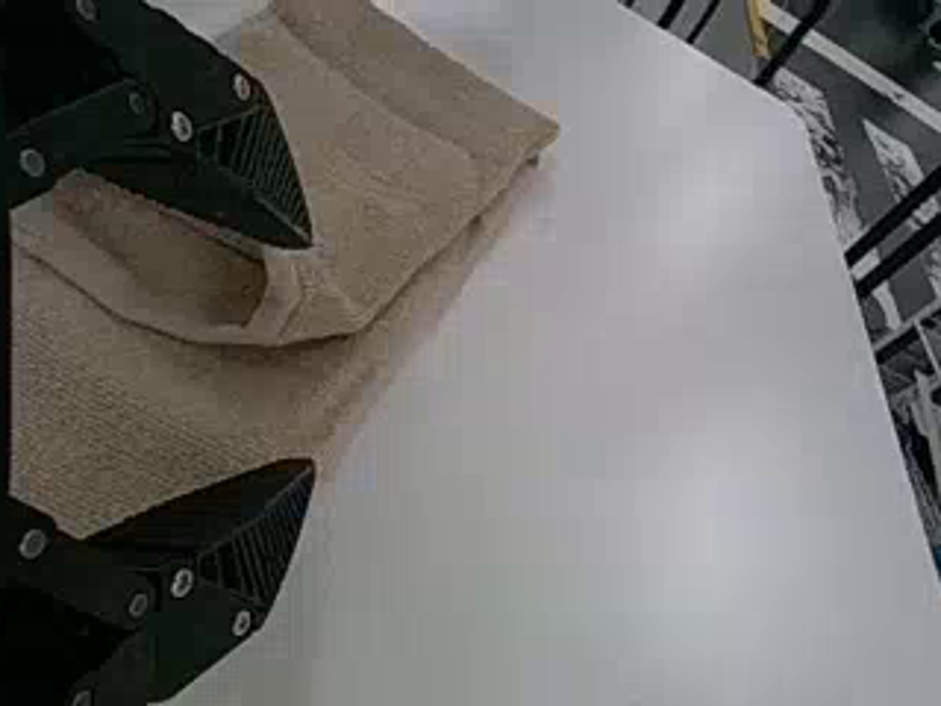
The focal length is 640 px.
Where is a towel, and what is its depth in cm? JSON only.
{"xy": [207, 354], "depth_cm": 23.4}
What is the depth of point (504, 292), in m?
0.341
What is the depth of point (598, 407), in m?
0.320
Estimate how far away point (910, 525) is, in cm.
37.6
